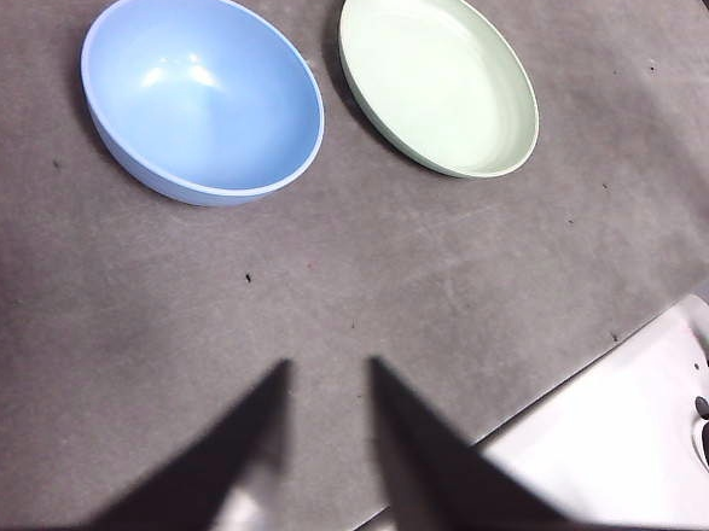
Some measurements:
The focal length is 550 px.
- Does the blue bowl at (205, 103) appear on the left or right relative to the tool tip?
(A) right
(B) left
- B
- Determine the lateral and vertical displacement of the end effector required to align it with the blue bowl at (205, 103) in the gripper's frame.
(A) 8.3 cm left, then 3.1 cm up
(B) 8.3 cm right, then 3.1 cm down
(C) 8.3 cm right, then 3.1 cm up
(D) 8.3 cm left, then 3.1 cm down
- A
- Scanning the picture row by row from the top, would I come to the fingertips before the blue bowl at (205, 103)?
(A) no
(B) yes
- A
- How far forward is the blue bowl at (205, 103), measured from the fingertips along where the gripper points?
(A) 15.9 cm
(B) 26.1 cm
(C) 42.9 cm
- B
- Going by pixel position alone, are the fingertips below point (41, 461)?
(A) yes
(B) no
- B
